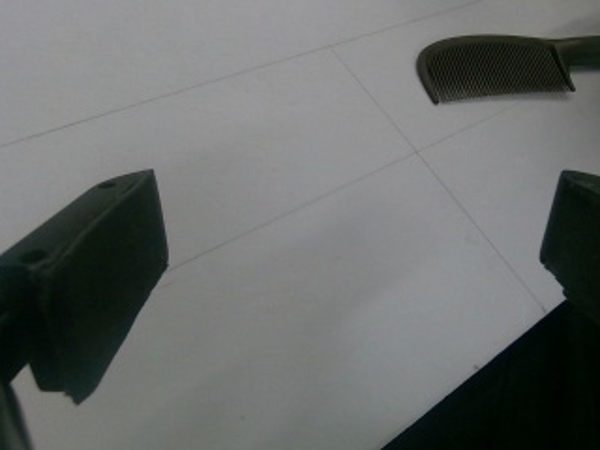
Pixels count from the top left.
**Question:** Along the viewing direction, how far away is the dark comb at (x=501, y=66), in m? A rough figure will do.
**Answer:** 0.27 m

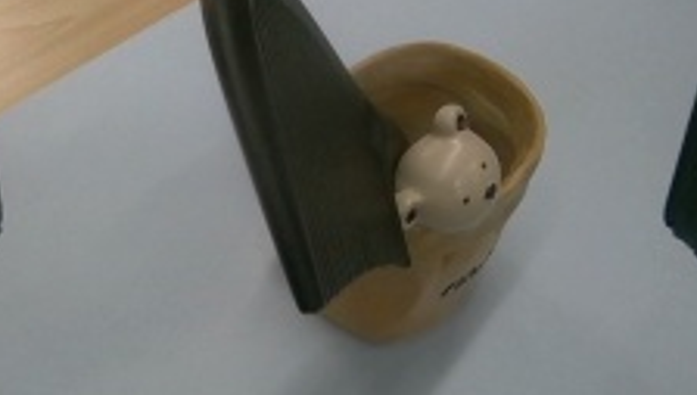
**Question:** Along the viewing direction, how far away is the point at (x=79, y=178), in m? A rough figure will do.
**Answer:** 0.27 m

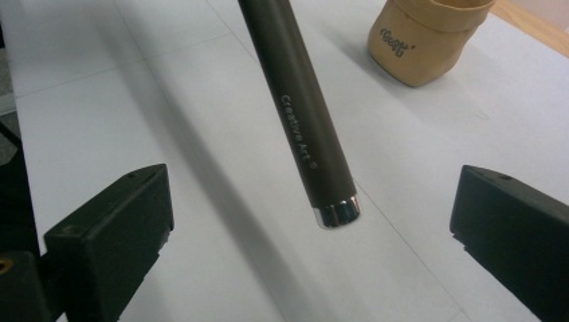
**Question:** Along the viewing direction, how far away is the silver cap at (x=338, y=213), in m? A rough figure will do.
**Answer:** 0.10 m

